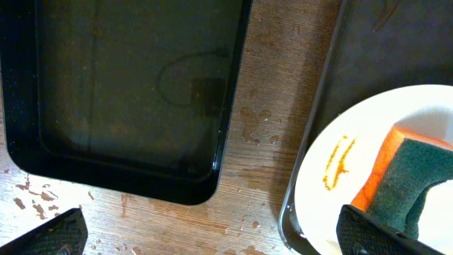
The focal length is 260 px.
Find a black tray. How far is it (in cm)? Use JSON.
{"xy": [118, 82], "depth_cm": 23.6}
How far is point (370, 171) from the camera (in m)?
0.236
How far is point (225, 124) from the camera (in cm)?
23.3
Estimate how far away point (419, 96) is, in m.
0.205
